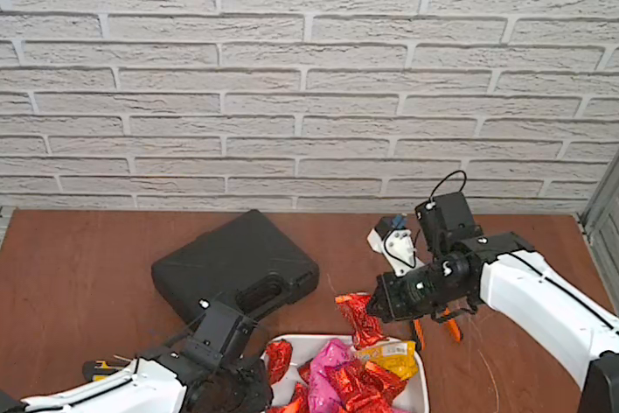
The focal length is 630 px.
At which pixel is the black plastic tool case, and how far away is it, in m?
(230, 260), 1.104 m
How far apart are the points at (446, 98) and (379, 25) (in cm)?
18.4
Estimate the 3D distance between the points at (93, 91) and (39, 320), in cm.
39.7
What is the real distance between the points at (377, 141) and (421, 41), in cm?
19.8
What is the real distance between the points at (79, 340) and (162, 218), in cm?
30.2
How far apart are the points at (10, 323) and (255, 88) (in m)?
0.575
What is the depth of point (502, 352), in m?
1.046
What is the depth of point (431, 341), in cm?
105.2
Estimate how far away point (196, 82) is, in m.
1.056
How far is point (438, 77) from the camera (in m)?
1.046
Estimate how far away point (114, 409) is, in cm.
56.0
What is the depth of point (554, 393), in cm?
99.7
